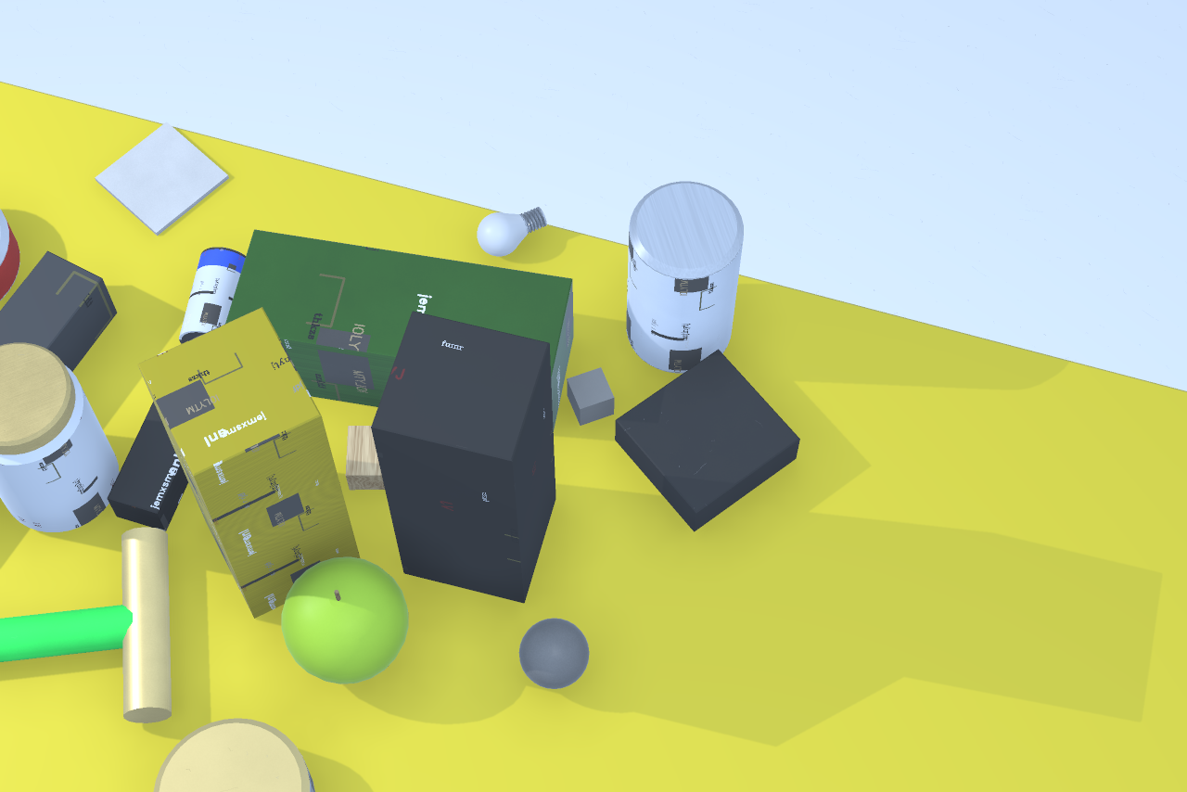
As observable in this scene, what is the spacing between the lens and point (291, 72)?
2.48 m

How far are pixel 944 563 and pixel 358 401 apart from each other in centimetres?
36.7

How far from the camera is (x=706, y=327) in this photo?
3.841 feet

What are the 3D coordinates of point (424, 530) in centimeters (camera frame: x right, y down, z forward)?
(-9.4, 7.5, 109.0)

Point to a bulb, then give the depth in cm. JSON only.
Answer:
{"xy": [507, 230], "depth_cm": 123.8}

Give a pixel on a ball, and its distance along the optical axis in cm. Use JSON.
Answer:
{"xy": [554, 653], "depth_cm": 109.5}

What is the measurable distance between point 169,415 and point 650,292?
0.30 m

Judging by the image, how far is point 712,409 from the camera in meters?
1.18

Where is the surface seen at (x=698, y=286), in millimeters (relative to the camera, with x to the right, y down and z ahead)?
(60, -63, 1123)

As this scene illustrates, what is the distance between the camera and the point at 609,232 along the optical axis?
2.37 meters

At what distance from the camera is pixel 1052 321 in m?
2.31

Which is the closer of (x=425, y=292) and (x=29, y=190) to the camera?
(x=425, y=292)

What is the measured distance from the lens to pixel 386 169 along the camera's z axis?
2413 mm

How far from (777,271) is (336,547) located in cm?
129.9

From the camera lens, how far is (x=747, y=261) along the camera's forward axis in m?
2.35

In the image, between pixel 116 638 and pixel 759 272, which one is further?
pixel 759 272

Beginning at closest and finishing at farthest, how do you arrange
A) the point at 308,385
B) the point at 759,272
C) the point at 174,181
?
1. the point at 308,385
2. the point at 174,181
3. the point at 759,272

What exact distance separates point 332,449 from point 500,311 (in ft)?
0.45

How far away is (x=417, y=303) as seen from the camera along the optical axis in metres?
1.16
